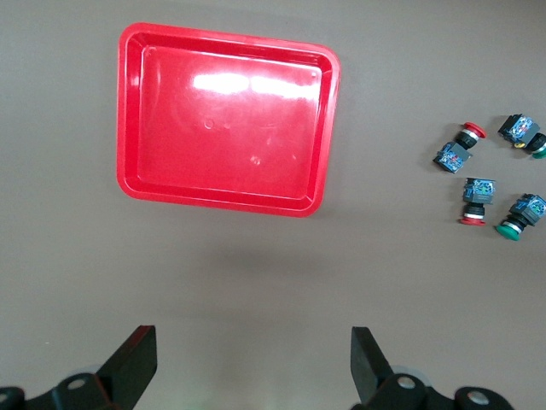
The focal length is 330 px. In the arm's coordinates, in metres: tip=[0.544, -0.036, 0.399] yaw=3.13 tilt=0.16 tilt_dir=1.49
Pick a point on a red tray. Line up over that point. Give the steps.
Red tray: at (225, 120)
Spot straight below the gripper: (271, 187)
Offset right in the image ≈ -0.072 m
Offset up in the image ≈ 0.111 m
Image right, in the arm's axes = (cos(yaw), sin(yaw)) = (cos(3.13), sin(3.13)) = (-1.000, 0.012)
Image up, in the arm's axes = (-sin(yaw), cos(yaw)) = (-0.012, -1.000)
Move = offset right * image right + offset up * image up = -0.072 * (-1.000, 0.012) + 0.111 * (-0.012, -1.000) = (0.071, -0.112) m
Target = tip + move = (0.544, -0.036) + (0.071, -0.112) = (0.615, -0.148) m
Length of the move = sqrt(0.071^2 + (-0.112)^2) = 0.133 m
Lined up to begin with (within 0.02 m)? 0.133 >= 0.02, so no
